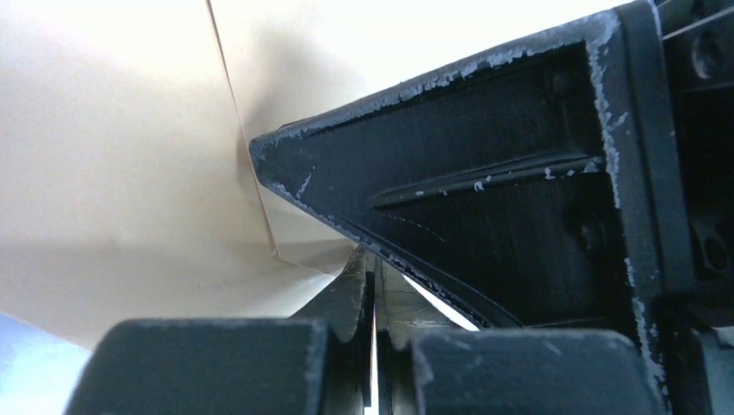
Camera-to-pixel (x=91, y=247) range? The camera is 88 millimetres from pixel (x=91, y=247).
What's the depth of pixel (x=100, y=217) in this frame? Estimated at 87 millimetres.
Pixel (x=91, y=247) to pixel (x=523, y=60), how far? Just about 102 millimetres.
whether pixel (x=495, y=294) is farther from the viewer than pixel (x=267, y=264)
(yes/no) No
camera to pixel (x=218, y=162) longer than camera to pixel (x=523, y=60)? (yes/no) Yes
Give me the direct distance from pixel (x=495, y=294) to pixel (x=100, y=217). Straight line: 94 millimetres.
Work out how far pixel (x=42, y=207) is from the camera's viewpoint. It's roughly 80 millimetres from the lens.
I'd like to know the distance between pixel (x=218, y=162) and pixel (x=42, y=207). It's about 38 millimetres.
